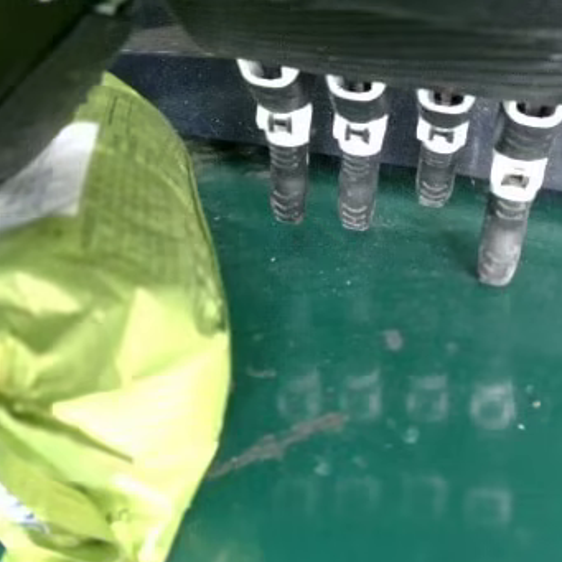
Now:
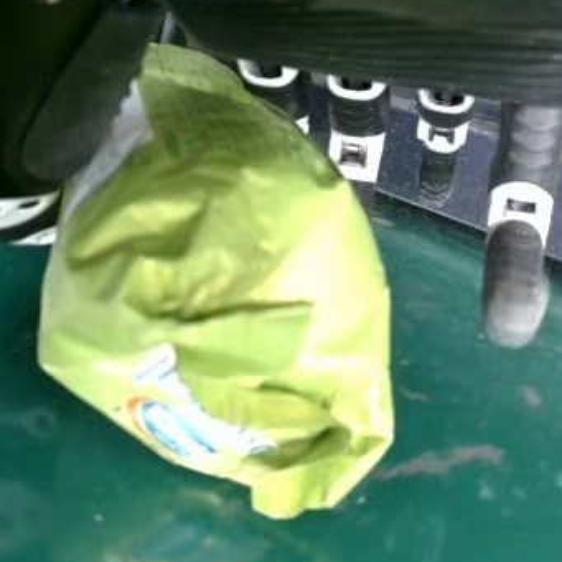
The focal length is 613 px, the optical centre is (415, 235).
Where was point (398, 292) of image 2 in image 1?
[254, 258]
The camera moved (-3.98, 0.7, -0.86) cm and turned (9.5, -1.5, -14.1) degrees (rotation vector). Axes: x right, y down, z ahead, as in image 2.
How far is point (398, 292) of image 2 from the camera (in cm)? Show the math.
In image 1: (254, 258)
Lens distortion: small
With the camera's turn undone = (254, 258) rotated by (-9.5, 1.5, 14.1) degrees = (255, 321)
Parallax in x = 255 − 398 = -143 px
Pixels from centre = 255 − 415 = -160 px
Depth = (focal length × move right − pixels from centre × move ahead) / parallax = (613 × (-3.98) − (-160) × (-0.86)) / (-143) = (-2439.74 − 137.6) / (-143) = -2577.34 / (-143) = 18.0 cm
